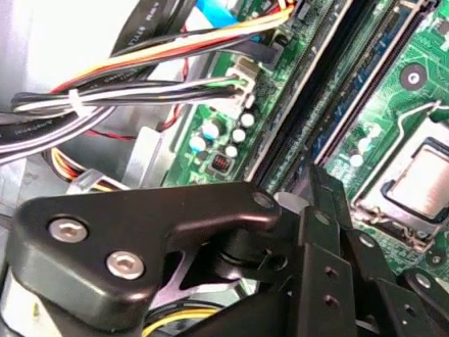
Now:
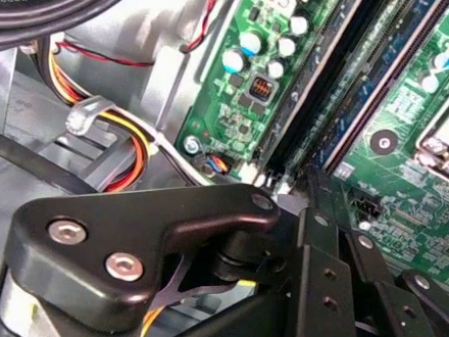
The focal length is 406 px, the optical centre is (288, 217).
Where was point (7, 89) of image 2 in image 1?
[20, 177]
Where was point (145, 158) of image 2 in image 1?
hidden
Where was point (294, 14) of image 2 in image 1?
[242, 113]
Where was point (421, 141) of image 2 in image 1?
[355, 202]
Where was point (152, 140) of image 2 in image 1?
hidden
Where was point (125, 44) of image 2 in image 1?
[112, 121]
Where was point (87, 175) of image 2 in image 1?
hidden
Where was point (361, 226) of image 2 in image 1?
hidden
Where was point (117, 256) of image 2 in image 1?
on the gripper
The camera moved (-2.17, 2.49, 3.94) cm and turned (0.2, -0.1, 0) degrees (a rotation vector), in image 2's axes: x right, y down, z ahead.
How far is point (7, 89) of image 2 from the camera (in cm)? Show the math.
In image 1: (20, 177)
Lens distortion: too large to triangulate
Depth by eye ≈ 12.9 cm
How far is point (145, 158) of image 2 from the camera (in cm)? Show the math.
In image 1: hidden, so can't triangulate
Depth by eye ≈ 16.3 cm
